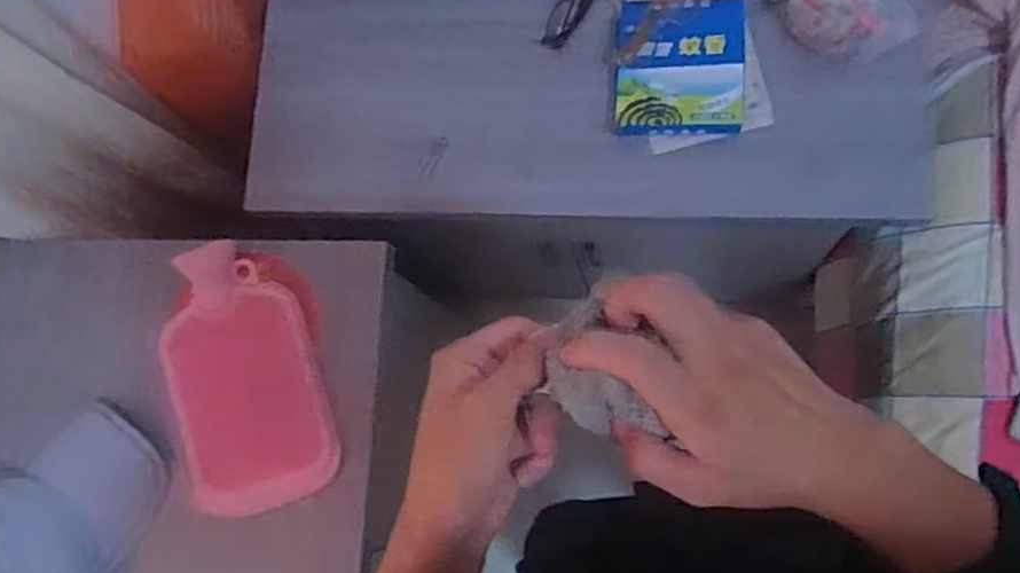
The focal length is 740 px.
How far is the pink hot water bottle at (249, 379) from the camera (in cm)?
83.0
